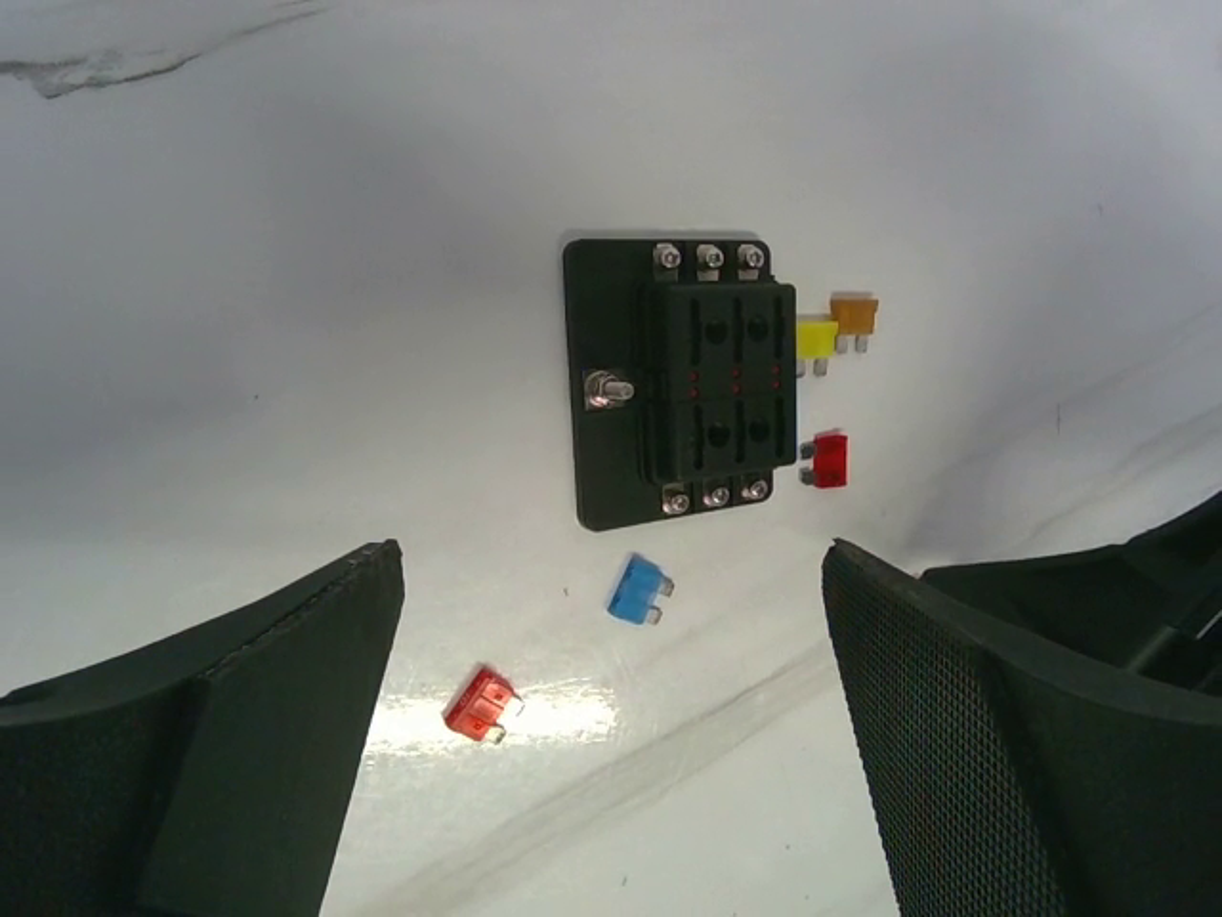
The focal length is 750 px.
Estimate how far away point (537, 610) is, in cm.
22.5
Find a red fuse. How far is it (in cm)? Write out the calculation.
Position in the image: (489, 702)
Edge pixels: (466, 736), (507, 682)
Apparent span = sqrt((507 - 466)^2 + (736 - 682)^2) = 68 px
Actual span: about 1.9 cm
Distance from the camera = focal length * actual span / apparent span = 750 * 1.9 / 68 = 21.0 cm
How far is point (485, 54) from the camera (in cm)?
19.7
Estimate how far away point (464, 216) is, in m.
0.20
